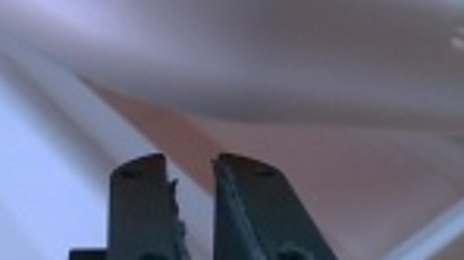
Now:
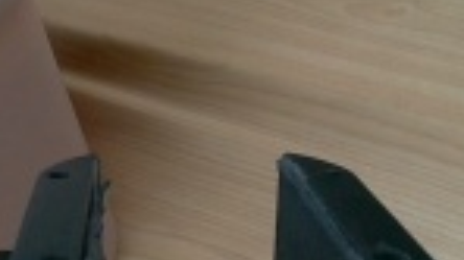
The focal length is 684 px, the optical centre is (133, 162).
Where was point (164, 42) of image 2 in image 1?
hidden
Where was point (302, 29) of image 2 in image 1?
out of view
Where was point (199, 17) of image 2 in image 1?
out of view
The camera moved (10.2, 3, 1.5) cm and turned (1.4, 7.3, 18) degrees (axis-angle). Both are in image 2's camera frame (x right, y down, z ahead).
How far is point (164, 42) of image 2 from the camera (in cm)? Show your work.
Same point in image 1: hidden, so can't triangulate
Depth ≈ 35.0 cm
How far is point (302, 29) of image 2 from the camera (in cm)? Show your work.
Same point in image 1: out of view, so can't triangulate
Depth ≈ 33.0 cm
